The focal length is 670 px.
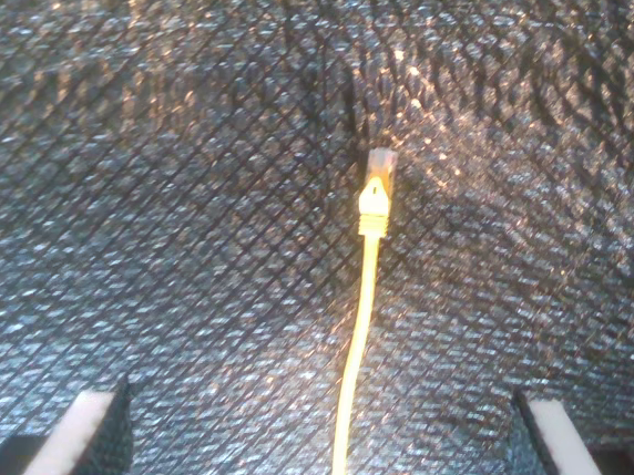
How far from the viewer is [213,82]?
287mm

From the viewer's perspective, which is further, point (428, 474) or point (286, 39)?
point (428, 474)

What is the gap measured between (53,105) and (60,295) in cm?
8.2

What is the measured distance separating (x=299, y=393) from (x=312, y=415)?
0.01 m

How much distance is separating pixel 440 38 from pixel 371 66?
0.102ft

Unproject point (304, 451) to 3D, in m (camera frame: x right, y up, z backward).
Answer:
(-0.006, -0.098, -0.310)

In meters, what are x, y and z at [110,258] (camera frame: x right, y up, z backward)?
(-0.091, -0.009, -0.298)

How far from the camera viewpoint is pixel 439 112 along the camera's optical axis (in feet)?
0.96

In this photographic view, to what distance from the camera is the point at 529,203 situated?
0.30 meters

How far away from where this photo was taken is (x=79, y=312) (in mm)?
301

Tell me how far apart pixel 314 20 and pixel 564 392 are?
201 mm

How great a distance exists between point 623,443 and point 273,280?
7.09 inches

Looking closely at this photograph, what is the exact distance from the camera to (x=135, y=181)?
0.29m

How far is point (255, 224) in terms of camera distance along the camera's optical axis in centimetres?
29.8

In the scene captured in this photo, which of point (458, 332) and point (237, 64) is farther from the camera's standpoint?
point (458, 332)

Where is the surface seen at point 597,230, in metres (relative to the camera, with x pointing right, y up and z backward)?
(0.125, 0.003, -0.302)

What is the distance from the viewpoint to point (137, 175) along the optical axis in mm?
293

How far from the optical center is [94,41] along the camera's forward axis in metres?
0.28

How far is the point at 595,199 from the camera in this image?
0.983ft
